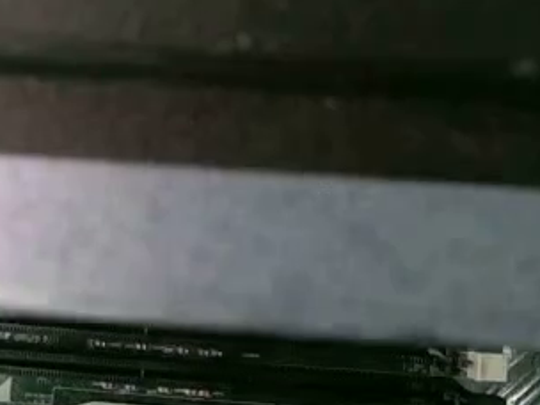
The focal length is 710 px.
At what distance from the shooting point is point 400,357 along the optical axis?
17.7 centimetres

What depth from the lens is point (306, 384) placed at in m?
0.18

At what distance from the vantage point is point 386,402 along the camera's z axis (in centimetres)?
17.7

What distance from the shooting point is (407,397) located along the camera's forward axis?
0.18 metres

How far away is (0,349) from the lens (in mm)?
176

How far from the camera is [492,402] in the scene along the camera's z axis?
0.16m

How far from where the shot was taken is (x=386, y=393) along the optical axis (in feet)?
0.58

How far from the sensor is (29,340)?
17.6cm
